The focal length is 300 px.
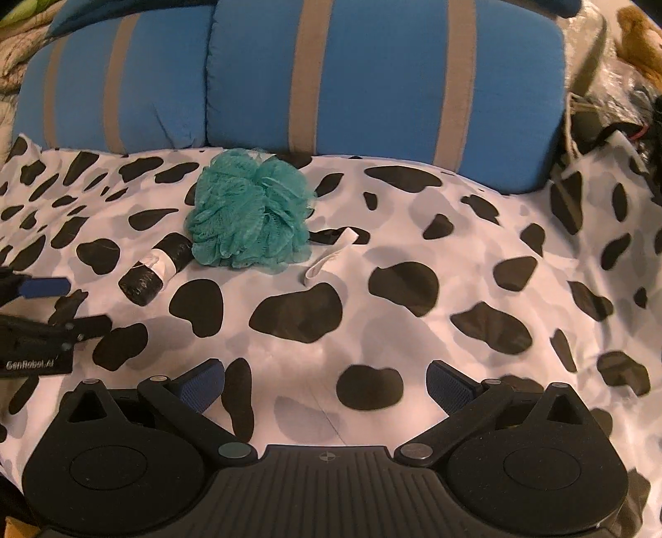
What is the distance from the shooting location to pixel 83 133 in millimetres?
438

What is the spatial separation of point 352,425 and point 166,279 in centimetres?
22.5

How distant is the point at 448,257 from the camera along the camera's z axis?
0.305 metres

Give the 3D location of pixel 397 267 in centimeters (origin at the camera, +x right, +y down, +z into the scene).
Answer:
(7.1, -2.0, 30.5)

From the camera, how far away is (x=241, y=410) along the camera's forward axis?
0.210m

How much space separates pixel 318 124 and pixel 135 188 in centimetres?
29.6

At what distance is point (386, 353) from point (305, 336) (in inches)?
2.69

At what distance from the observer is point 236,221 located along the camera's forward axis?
25.9 centimetres

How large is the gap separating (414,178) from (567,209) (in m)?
0.236

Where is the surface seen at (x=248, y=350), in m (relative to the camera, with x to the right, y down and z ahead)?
(-0.064, 0.051, 0.244)

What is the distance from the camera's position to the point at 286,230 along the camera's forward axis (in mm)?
286

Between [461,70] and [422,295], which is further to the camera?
[461,70]

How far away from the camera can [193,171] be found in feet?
1.402

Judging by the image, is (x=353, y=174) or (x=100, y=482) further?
(x=353, y=174)

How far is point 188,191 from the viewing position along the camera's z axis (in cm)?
39.6

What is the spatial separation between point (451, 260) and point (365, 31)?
343 mm

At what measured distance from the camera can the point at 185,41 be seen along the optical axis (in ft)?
1.232

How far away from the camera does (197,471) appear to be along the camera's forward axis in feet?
0.156

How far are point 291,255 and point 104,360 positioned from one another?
212mm

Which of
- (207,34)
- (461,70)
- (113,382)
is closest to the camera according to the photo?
(113,382)

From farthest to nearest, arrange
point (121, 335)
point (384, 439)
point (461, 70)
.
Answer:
1. point (461, 70)
2. point (121, 335)
3. point (384, 439)

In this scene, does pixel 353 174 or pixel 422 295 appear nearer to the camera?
pixel 422 295

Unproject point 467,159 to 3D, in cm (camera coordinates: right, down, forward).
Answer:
(21.1, -19.2, 40.3)
